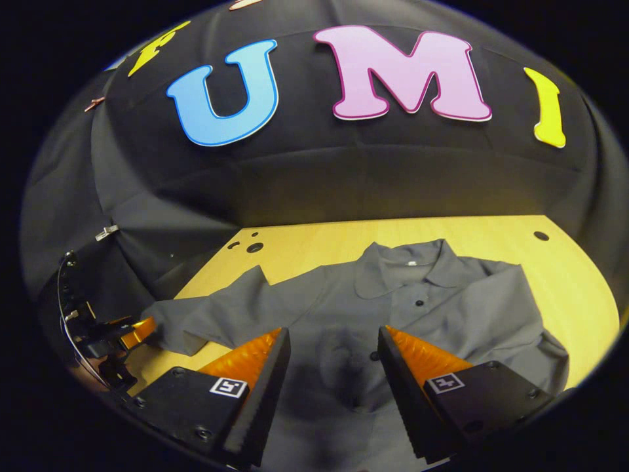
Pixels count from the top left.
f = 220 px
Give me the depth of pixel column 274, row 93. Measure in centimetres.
About 35.5 cm
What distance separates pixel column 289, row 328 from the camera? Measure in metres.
About 0.316 m
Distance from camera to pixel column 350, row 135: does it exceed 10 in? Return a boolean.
True
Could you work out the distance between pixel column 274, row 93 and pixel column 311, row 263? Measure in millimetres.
About 456 mm
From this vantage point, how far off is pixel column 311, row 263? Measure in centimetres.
About 48.8 cm
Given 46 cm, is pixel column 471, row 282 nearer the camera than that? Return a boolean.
True
